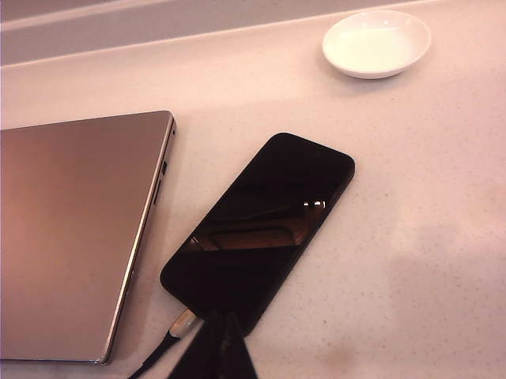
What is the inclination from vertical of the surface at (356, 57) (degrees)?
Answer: 85 degrees.
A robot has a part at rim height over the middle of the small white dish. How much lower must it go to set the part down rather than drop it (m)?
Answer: 0.014 m.
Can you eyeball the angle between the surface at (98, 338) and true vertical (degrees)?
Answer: 89 degrees.
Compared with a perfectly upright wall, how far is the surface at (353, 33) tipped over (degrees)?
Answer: 63 degrees.
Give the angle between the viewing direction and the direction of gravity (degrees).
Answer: 38 degrees.
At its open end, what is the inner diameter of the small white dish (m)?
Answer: 0.091 m.
